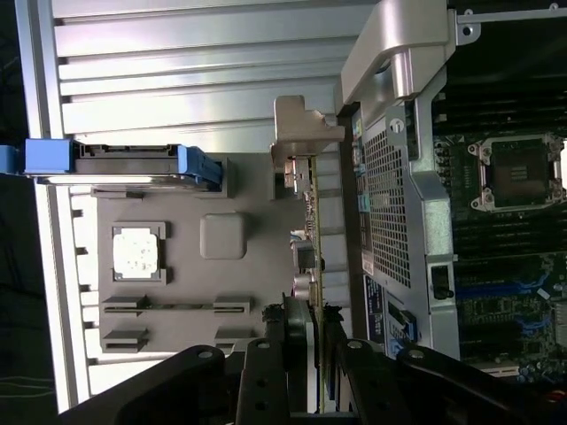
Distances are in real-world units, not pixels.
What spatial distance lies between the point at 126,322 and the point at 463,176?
0.376 metres

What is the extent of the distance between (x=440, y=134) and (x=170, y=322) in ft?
1.105

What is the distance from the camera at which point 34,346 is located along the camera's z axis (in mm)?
1190

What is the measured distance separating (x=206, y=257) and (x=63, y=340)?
10.12 inches

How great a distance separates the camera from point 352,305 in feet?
1.167

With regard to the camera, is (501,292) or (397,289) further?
(501,292)

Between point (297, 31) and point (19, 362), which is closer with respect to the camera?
point (297, 31)

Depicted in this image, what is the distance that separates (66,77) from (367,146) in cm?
31.6

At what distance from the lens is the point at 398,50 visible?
0.203 meters

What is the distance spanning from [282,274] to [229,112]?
0.178 metres

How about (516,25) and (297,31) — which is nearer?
(516,25)

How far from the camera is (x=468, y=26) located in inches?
7.87

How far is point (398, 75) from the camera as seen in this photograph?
0.680 feet

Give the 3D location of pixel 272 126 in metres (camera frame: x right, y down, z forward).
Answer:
(-0.011, -0.095, 0.364)

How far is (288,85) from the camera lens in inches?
14.29

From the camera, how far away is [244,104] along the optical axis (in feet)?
1.193

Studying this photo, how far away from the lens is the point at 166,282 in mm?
352

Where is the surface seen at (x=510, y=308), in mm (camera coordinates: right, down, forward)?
(235, 95, 355)

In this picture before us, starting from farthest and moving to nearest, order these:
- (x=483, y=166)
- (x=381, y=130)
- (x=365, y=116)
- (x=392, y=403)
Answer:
(x=483, y=166) → (x=365, y=116) → (x=381, y=130) → (x=392, y=403)

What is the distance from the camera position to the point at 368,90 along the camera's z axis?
305 millimetres

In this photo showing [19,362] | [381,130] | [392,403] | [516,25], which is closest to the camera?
[392,403]

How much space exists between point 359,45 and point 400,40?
0.052 meters

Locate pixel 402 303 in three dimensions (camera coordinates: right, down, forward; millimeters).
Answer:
(85, 61, 247)
